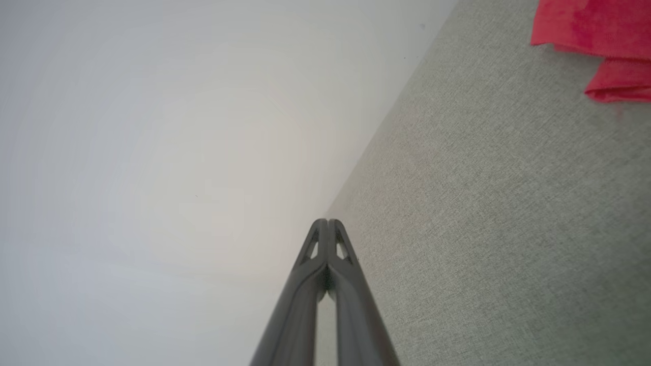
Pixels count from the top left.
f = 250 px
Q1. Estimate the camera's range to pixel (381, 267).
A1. 26.0 centimeters.

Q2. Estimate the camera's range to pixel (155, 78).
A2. 46.5 centimeters.

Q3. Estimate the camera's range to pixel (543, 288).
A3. 12.8 centimeters.

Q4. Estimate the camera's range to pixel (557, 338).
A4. 11.7 centimeters.

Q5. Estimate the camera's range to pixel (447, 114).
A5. 23.5 centimeters.

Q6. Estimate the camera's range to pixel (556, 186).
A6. 13.4 centimeters.

